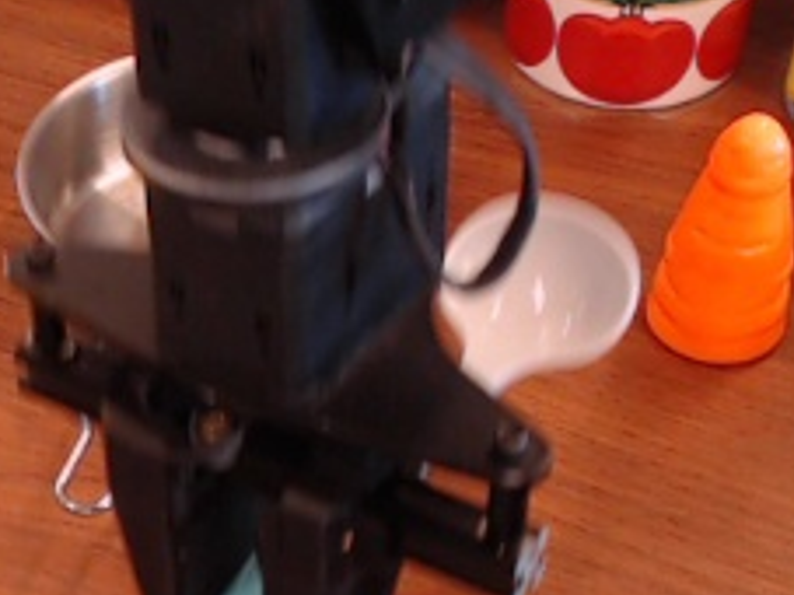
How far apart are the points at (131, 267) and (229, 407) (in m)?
0.038
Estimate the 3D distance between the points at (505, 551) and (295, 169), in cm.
7.2
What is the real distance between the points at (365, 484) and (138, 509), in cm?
4.6
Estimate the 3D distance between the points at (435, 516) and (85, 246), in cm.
7.8
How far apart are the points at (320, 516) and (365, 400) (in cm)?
2.0
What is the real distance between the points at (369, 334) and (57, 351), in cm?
6.0
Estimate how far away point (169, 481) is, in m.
0.360
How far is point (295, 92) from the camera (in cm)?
29.3
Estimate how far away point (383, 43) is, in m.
0.291
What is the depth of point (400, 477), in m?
0.345
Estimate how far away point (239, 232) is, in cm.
31.3
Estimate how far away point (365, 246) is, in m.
0.328
